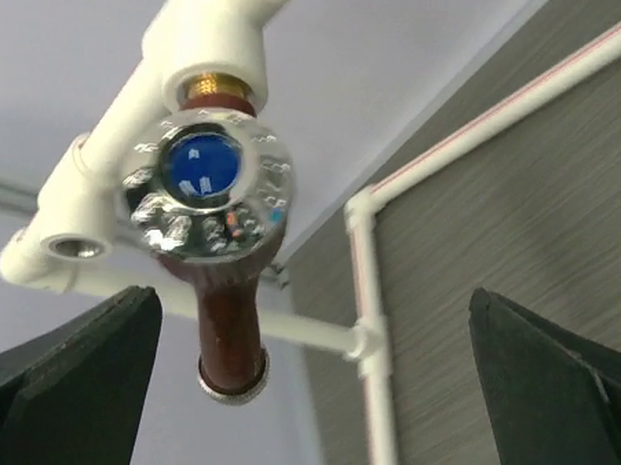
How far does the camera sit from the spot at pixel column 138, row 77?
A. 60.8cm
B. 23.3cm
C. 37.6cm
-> B
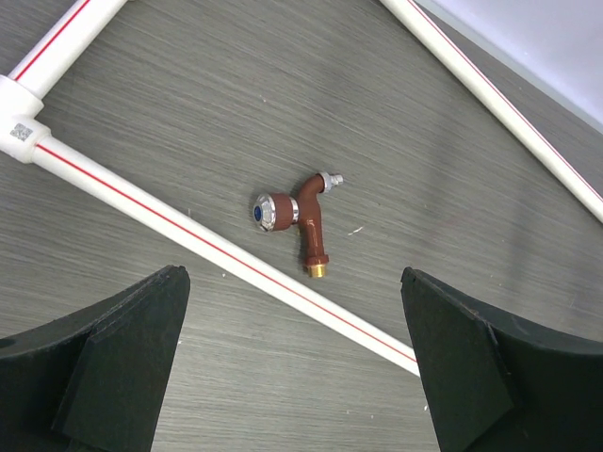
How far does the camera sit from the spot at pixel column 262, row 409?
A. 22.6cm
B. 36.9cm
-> B
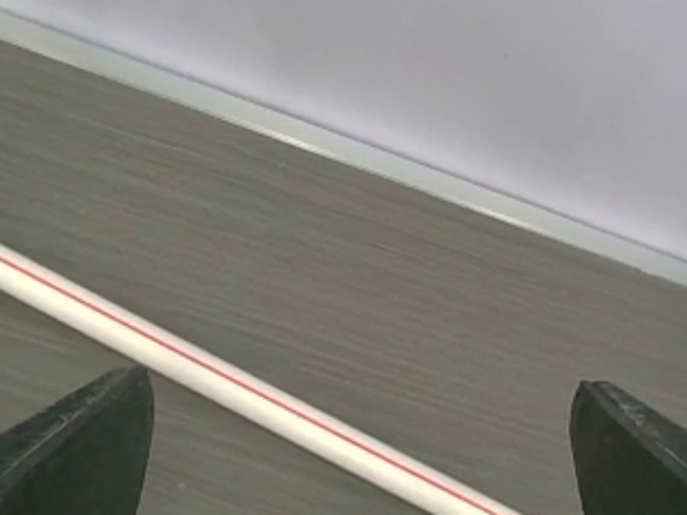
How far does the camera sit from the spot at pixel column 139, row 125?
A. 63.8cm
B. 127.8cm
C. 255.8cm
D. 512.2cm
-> A
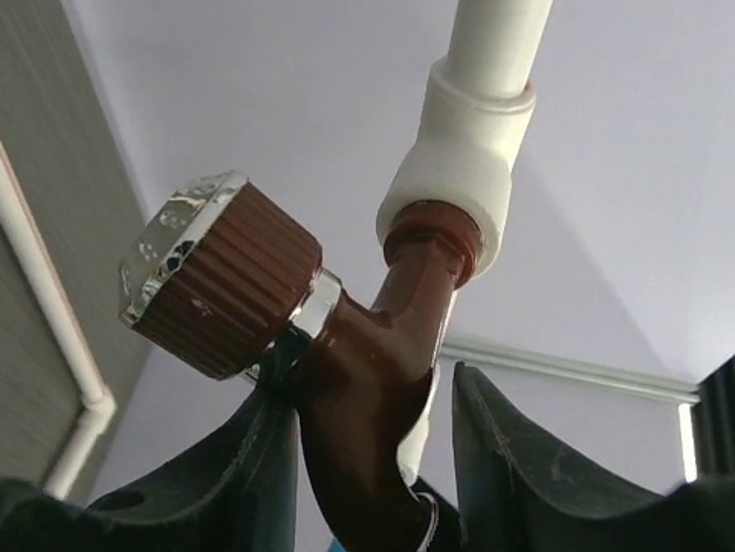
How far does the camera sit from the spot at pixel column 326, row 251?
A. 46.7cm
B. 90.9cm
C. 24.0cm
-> B
